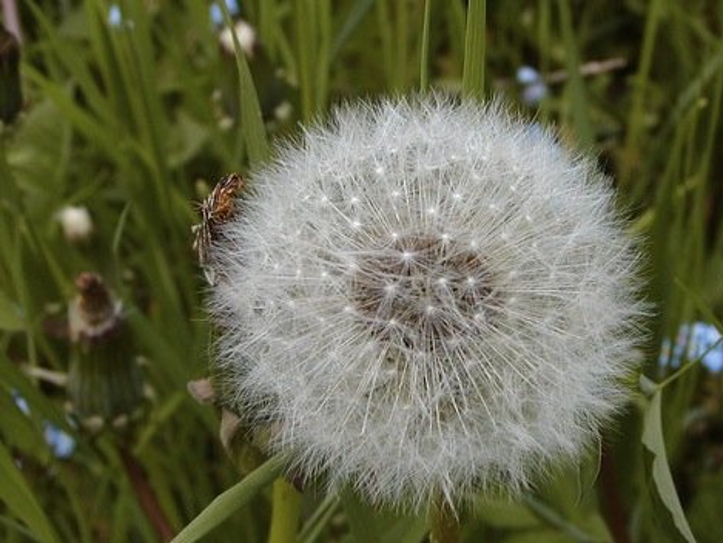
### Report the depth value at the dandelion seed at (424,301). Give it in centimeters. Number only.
21.5

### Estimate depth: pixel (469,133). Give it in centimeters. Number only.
22.8

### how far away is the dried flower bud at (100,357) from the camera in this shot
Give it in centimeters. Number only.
26.7

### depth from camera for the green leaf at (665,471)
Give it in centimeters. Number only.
21.6

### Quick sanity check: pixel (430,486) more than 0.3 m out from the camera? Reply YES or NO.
NO

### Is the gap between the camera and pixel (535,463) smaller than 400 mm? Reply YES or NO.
YES

